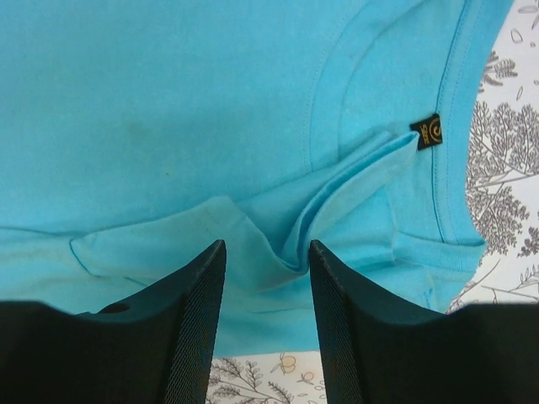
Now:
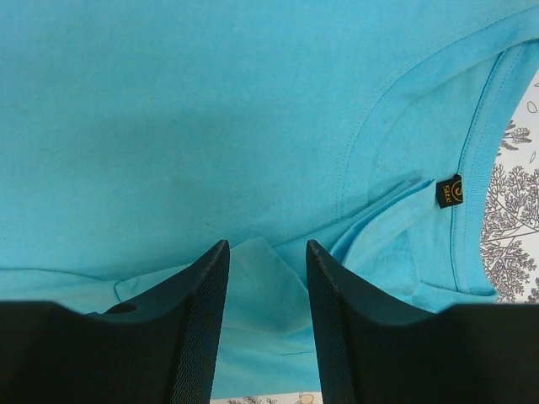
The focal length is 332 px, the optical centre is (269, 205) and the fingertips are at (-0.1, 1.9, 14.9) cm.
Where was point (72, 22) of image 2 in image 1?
out of view
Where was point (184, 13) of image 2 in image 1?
out of view
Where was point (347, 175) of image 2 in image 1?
[313, 117]
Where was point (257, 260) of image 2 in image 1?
[222, 219]
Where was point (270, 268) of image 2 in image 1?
[236, 228]
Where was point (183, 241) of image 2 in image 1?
[142, 193]
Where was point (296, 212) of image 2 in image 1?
[261, 161]
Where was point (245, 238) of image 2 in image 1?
[208, 194]
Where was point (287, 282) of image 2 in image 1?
[255, 243]
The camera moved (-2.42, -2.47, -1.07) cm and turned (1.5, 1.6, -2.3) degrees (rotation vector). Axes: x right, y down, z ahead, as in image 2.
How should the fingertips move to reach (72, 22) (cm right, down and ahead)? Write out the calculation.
Same point in image 1: out of view, so can't triangulate
Estimated depth ≈ 15.0 cm
Right of the camera ≈ -9.0 cm
Down from the camera ≈ -8.4 cm
From the fingertips = (right, down, depth) - fingertips = (-9.0, -8.4, 15.0) - (-0.1, 1.9, 14.9) = (-8.9, -10.3, 0.1) cm
Between the fingers? no
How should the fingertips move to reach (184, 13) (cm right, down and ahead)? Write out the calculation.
Same point in image 1: out of view, so can't triangulate
Estimated depth ≈ 15.7 cm
Right of the camera = (x - centre x) * depth / focal length = (184 - 269) * 15.7 / 332 = -4.0 cm
Down from the camera = (y - centre y) * depth / focal length = (13 - 205) * 15.7 / 332 = -9.1 cm
From the fingertips = (right, down, depth) - fingertips = (-4.0, -9.1, 15.7) - (-0.1, 1.9, 14.9) = (-3.9, -11.0, 0.8) cm
Between the fingers? no
